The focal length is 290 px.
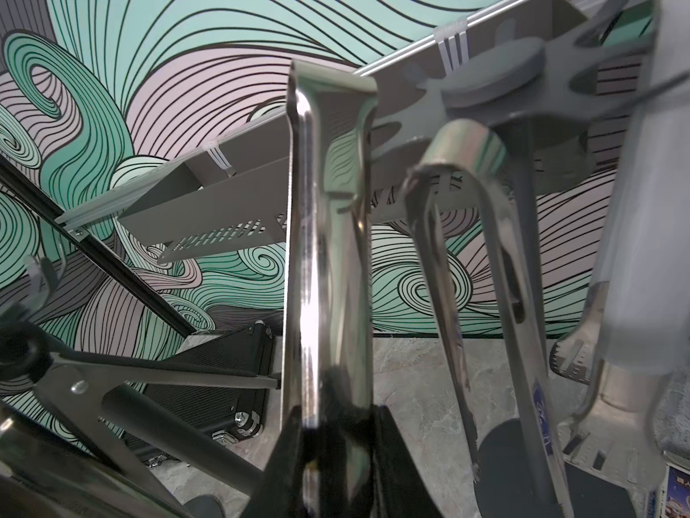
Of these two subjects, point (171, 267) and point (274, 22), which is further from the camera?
point (171, 267)

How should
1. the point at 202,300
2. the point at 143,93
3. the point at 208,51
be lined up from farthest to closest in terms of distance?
the point at 202,300 > the point at 143,93 > the point at 208,51

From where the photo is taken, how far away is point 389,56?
0.252 metres

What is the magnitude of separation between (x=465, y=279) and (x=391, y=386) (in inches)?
7.72

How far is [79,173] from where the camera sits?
1.669ft

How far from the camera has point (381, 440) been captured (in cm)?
7.7

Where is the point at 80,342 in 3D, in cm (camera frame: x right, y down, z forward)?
(-61.5, 18.1, 65.6)

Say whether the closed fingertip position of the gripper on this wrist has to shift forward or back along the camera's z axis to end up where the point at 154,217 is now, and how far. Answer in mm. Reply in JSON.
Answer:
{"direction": "forward", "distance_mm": 166}

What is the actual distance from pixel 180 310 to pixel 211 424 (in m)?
0.405

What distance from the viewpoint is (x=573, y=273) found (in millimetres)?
364

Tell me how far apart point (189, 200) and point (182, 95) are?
0.680 ft

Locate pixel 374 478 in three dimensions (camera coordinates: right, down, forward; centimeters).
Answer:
(0.8, 5.5, 7.9)

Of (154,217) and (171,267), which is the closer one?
(154,217)

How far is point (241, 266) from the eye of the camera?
0.575 meters

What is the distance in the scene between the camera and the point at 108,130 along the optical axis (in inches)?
16.84

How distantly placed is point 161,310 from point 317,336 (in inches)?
34.15

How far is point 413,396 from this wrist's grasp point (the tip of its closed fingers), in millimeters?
395

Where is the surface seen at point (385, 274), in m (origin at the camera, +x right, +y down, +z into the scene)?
(0.065, 0.023, 0.471)

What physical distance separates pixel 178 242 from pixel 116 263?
23.34 inches

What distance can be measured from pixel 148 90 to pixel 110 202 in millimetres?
236

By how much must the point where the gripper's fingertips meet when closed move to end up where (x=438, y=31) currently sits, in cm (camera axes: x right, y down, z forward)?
(7.4, -21.3, 12.9)

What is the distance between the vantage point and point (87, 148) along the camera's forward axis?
0.462 m

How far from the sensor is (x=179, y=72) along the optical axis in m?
0.336

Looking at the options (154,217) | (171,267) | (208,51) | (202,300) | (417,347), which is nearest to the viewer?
(154,217)

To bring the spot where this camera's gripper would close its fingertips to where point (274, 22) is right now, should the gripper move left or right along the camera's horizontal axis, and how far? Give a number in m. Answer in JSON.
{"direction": "left", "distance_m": 0.067}

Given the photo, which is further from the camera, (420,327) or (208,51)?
(420,327)

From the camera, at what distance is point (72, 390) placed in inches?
5.18
